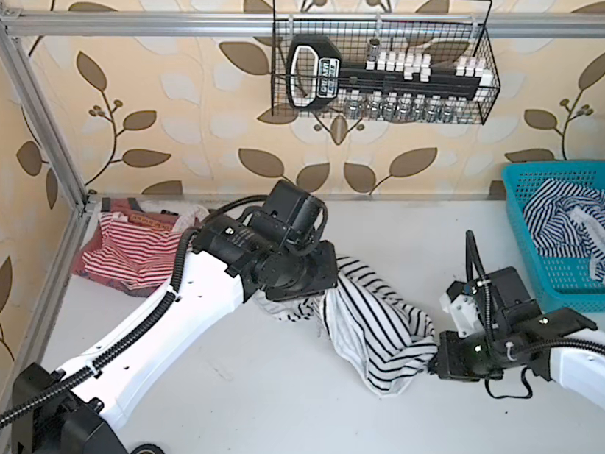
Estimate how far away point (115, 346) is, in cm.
47.3
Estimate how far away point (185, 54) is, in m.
0.99
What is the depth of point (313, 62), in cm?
82.5
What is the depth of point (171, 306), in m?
0.50
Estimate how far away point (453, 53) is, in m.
0.96
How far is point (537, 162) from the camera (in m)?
1.17
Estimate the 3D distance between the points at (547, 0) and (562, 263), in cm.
50.7
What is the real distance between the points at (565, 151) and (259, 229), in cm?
85.7
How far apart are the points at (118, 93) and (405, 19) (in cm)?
56.4
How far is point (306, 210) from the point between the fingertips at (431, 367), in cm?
39.3
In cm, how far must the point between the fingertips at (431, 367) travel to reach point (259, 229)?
41.7
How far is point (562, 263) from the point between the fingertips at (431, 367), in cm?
44.2
